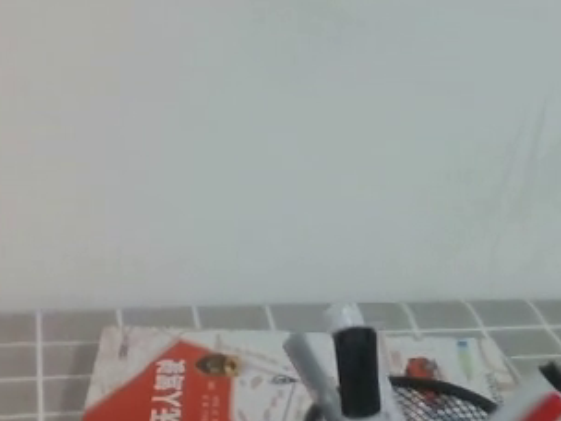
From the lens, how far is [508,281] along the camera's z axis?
79.5 centimetres

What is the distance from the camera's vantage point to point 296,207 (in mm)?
742

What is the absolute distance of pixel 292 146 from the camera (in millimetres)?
723

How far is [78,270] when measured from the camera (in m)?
0.737

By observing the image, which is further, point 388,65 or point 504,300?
point 504,300

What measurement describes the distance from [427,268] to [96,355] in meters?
0.244

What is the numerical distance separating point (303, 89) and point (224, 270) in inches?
5.39

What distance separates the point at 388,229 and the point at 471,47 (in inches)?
5.43

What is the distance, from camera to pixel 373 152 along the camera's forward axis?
0.733 metres

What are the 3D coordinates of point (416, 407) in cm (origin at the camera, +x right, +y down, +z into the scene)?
(5.7, 8.3, 47.1)

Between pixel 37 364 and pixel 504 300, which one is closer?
pixel 37 364

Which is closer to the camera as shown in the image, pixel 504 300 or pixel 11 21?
pixel 11 21

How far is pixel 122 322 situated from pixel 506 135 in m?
0.280

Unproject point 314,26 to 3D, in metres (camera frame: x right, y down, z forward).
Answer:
(0.021, -0.113, 0.689)

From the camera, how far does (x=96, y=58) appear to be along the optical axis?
2.221 ft

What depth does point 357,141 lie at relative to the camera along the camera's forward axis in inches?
28.68

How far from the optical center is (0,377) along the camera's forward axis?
2.170 feet

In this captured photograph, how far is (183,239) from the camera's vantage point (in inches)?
29.12

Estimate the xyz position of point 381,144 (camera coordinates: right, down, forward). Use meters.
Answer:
(0.066, -0.043, 0.732)

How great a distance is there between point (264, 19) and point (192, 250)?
0.534 ft

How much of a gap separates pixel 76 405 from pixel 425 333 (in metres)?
0.231
